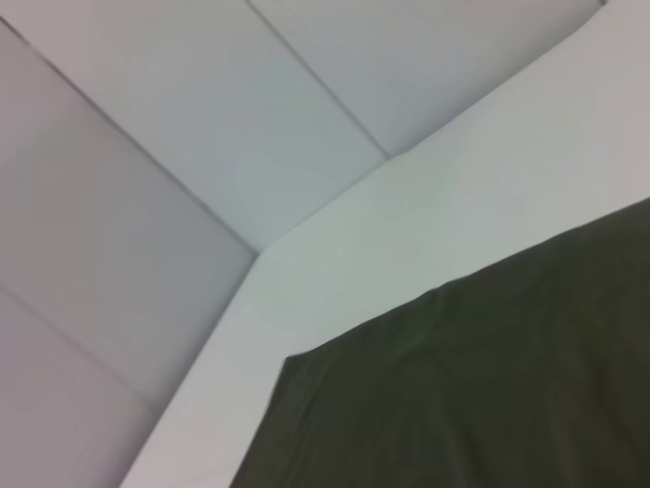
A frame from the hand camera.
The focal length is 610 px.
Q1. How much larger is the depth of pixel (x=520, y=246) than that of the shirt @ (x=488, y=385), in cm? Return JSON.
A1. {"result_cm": 10.8}

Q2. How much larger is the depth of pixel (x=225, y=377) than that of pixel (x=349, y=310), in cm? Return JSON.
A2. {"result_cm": 17.9}

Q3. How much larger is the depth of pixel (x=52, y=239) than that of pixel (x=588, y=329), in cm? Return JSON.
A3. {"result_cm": 64.3}

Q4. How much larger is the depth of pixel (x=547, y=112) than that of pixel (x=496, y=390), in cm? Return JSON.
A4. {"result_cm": 29.0}

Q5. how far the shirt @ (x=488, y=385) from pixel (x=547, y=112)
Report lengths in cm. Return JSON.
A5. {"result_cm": 40.8}

